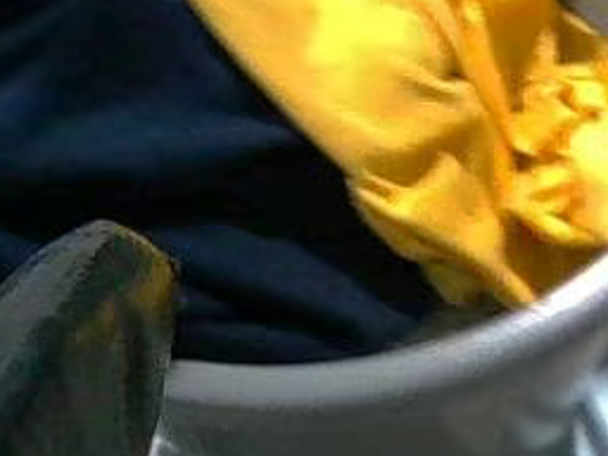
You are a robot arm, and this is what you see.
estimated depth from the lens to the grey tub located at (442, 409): 28 cm
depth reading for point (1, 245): 28 cm
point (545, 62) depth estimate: 44 cm
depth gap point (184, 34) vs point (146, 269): 21 cm
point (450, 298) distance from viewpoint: 35 cm
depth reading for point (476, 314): 36 cm
